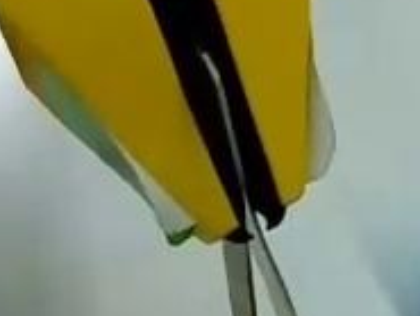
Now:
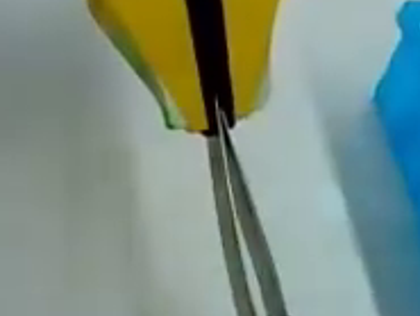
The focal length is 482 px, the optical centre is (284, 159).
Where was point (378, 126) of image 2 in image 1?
out of view
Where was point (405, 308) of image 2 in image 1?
out of view
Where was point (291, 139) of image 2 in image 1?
out of view
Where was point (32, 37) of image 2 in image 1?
[42, 260]
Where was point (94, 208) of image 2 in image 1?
out of view
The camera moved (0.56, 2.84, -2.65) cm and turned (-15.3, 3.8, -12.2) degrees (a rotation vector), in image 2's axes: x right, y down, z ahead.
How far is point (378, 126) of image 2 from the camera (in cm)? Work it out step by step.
Same point in image 1: out of view, so can't triangulate
Depth ~ 21.5 cm
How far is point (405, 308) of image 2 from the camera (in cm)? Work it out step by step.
Same point in image 1: out of view, so can't triangulate
Depth ~ 16.8 cm
